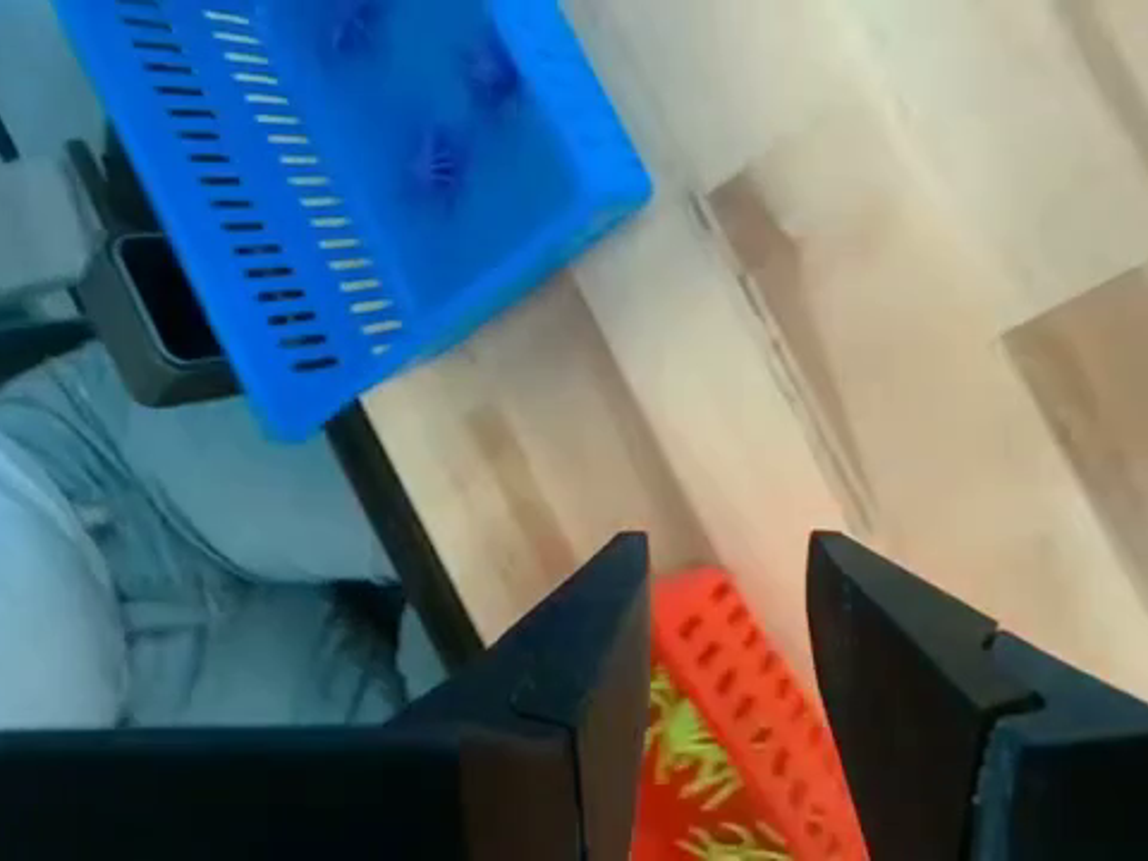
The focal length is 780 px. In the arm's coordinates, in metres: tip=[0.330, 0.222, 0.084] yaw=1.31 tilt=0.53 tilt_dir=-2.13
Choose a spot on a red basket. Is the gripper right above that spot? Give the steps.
Red basket: at (749, 733)
Spot straight below the gripper: (893, 440)
Gap right in the picture ≈ -0.017 m
Gap up in the picture ≈ -0.058 m
Picture right, in the arm's axes = (cos(yaw), sin(yaw)) = (cos(1.31), sin(1.31)) = (0.258, 0.966)
Picture up, in the arm's axes = (-sin(yaw), cos(yaw)) = (-0.966, 0.258)
Move = gap right * picture right + gap up * picture up = -0.017 * (0.258, 0.966) + (-0.058) * (-0.966, 0.258) = (0.052, -0.031) m
Target = tip + move = (0.330, 0.222) + (0.052, -0.031) = (0.382, 0.191) m
Distance to move = sqrt(0.052^2 + (-0.031)^2) = 0.061 m
Lined up (within 0.02 m)? 0.061 >= 0.02, so no
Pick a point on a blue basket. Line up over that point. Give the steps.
Blue basket: at (376, 142)
Spot straight below the gripper: (893, 440)
Gap right in the picture ≈ -0.155 m
Gap up in the picture ≈ 0.078 m
Picture right, in the arm's axes = (cos(yaw), sin(yaw)) = (cos(1.31), sin(1.31)) = (0.258, 0.966)
Picture up, in the arm's axes = (-sin(yaw), cos(yaw)) = (-0.966, 0.258)
Move = gap right * picture right + gap up * picture up = -0.155 * (0.258, 0.966) + 0.078 * (-0.966, 0.258) = (-0.115, -0.130) m
Target = tip + move = (0.330, 0.222) + (-0.115, -0.130) = (0.215, 0.092) m
Distance to move = sqrt((-0.115)^2 + (-0.130)^2) = 0.174 m
Lined up to begin with (within 0.02 m)? 0.174 >= 0.02, so no
